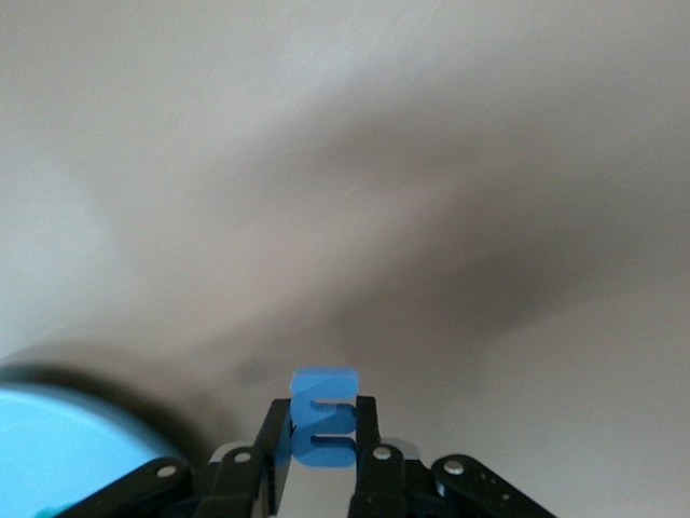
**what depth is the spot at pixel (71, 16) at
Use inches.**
6.3in

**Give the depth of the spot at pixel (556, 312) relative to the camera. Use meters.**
0.190m

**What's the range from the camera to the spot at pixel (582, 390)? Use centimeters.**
20.4cm

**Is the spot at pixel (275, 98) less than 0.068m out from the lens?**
nope

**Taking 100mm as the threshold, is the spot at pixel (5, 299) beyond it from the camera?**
yep

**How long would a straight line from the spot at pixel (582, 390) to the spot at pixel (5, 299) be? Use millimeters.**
293mm

